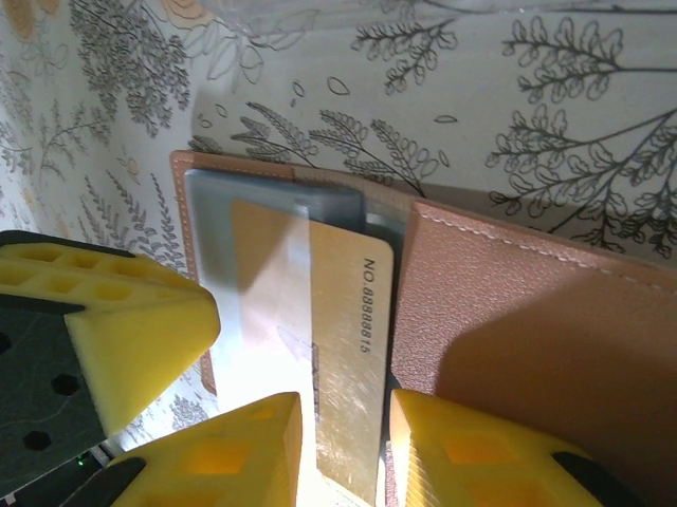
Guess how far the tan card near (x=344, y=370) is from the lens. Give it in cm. I'd estimate 10.5 centimetres.
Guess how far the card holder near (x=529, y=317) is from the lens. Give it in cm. I'd estimate 7.1 centimetres.
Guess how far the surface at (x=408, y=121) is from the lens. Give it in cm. I'd estimate 9.1 centimetres.
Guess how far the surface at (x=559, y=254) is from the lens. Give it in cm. I'd estimate 6.6 centimetres.
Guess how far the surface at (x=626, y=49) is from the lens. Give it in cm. I'd estimate 6.4 centimetres.
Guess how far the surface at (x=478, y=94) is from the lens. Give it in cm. I'd estimate 8.0 centimetres.
